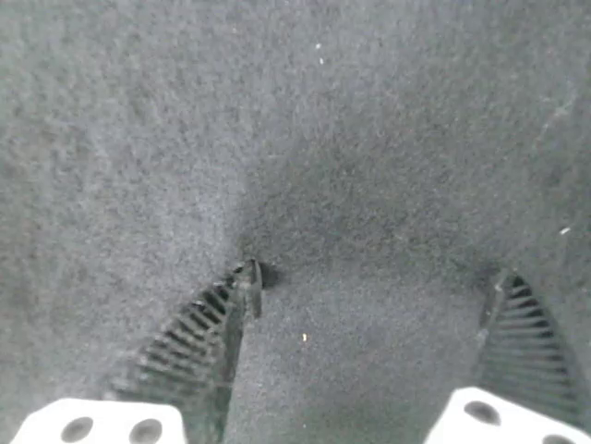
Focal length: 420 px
[INFO] pixel (106,224) z distance from camera: 11.4 cm.
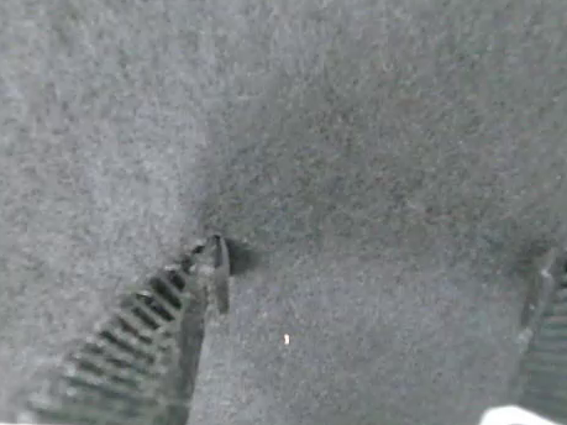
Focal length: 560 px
[INFO] pixel (183,104) z distance from camera: 10.6 cm.
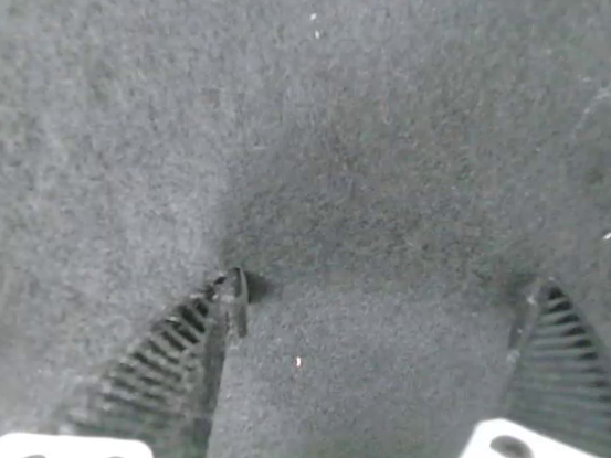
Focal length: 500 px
[INFO] pixel (261,284) z distance from camera: 12.1 cm.
